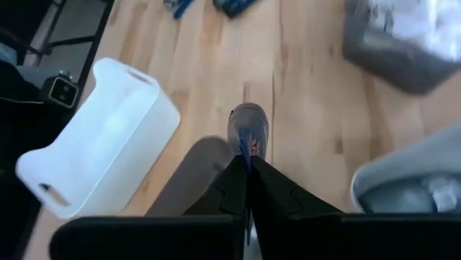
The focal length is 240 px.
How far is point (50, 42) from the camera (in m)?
2.01
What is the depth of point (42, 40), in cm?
203.3
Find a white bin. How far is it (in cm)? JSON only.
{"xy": [101, 137], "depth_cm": 39.1}
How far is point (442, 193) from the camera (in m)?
0.22
